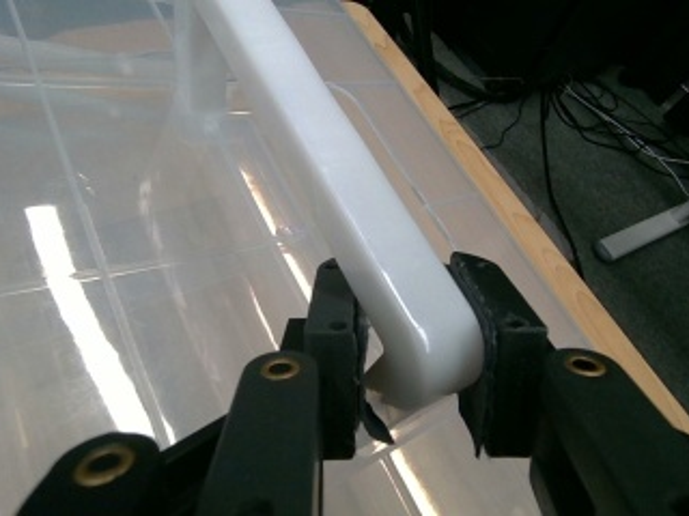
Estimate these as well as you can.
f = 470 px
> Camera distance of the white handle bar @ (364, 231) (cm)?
9.0 centimetres from the camera.
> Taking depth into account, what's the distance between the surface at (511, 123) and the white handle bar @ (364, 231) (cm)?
~161.7 centimetres
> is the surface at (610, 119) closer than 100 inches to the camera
yes
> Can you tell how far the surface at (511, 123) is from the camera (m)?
About 1.541 metres.
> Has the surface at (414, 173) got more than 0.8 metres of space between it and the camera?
no
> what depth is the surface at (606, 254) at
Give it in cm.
130.3 centimetres.
